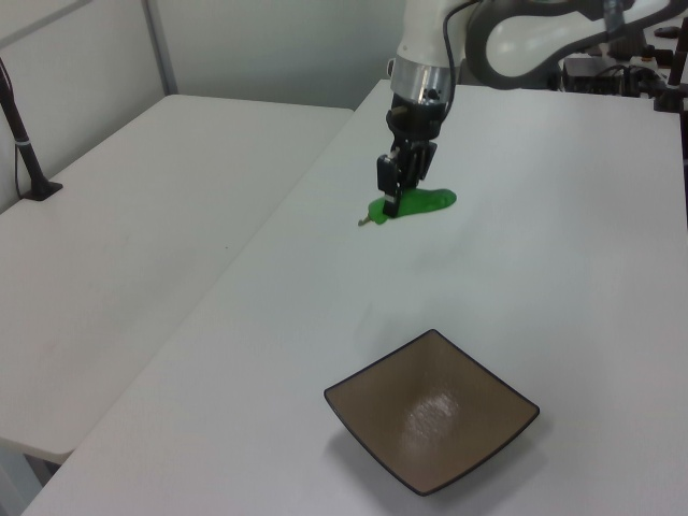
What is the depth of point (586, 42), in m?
0.751
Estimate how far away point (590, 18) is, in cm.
73.8
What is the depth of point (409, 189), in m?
0.999
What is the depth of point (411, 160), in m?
0.933
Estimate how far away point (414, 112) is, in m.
0.887
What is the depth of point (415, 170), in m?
0.975
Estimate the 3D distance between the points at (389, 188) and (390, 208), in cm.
4.4
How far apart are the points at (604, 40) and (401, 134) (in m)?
0.281
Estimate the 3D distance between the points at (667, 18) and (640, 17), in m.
0.033
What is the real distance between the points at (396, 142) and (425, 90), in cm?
8.6
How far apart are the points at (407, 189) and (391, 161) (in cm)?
10.6
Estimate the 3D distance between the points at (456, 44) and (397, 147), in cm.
15.8
